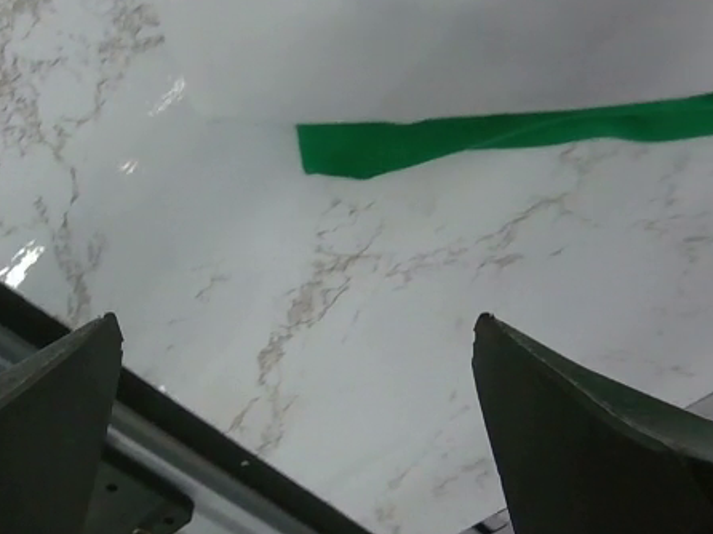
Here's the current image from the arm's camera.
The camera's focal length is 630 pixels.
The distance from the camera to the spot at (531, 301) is 302mm.
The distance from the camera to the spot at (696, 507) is 70mm.
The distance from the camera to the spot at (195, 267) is 275mm.
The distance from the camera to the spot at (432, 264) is 286mm.
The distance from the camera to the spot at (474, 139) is 234mm.
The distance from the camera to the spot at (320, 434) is 339mm.
